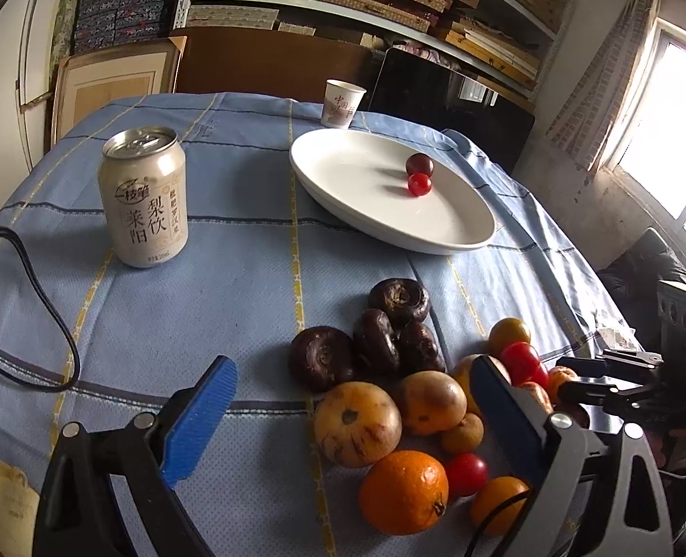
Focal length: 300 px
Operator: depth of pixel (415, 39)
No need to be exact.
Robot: Around 103cm.
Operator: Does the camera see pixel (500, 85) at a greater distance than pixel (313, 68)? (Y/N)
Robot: Y.
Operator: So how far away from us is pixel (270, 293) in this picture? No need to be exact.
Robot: Around 21cm.
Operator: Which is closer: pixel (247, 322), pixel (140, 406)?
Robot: Pixel (140, 406).
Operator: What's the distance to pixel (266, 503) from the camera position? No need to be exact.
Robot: Around 11cm.
